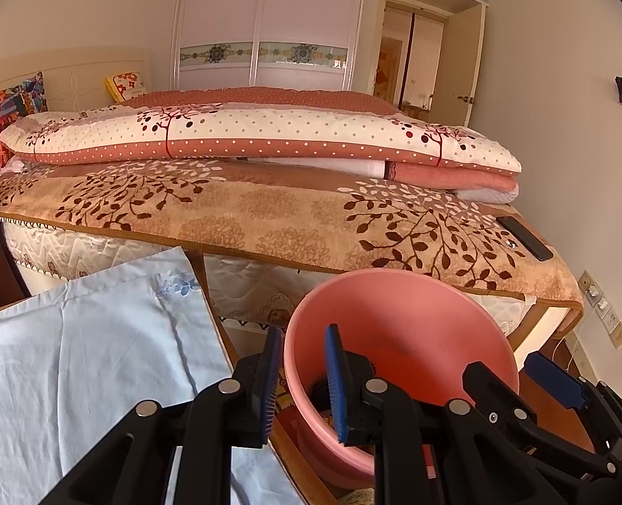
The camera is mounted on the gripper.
Q1. Where in the image do you see a blue cloth, and how far from the camera (in centimetres)? If something is missing from the image, reply 'None'.
A1. 78,353, 18 cm

Q2. Is the tan leaf-patterned blanket near 257,219 farther from the camera than pixel 211,411, or is it the other way around? If something is missing from the image, reply 'None'.
A2. It's the tan leaf-patterned blanket near 257,219.

Q3. Find the distance between pixel 332,279 and the camera.
A3. That's 27 cm.

